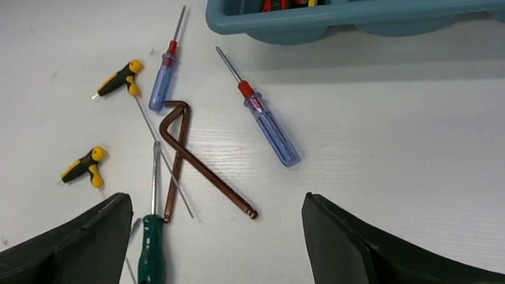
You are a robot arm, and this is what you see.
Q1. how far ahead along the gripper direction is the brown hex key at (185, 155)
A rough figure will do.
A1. The brown hex key at (185, 155): 21 cm.

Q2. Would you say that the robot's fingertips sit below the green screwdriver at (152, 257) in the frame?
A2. No.

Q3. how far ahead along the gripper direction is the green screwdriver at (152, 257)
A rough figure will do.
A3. The green screwdriver at (152, 257): 10 cm.

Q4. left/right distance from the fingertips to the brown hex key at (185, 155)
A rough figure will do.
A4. 4 cm left, roughly.

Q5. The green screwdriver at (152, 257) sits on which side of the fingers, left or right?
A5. Left.

